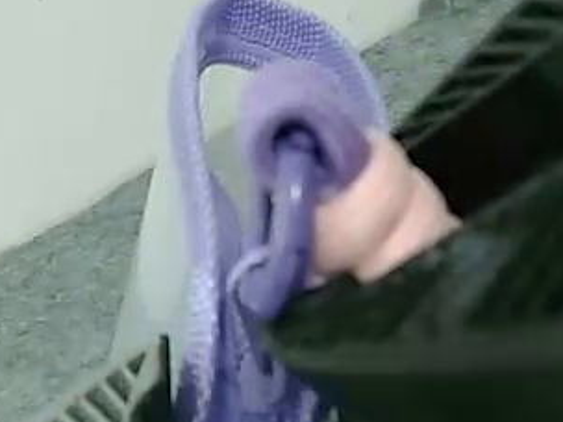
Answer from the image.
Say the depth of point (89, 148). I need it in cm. Depth: 50.8 centimetres.
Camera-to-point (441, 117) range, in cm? About 9.8 centimetres from the camera.
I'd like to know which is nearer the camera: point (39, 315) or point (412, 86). I'd say point (39, 315).
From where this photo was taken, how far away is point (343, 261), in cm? Looks like 9.2 centimetres.
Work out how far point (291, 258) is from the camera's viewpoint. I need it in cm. About 9.1 centimetres.
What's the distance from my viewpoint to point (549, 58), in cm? Roughly 8.8 centimetres from the viewpoint.
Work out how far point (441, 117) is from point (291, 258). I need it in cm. It comes to 2.5 centimetres.
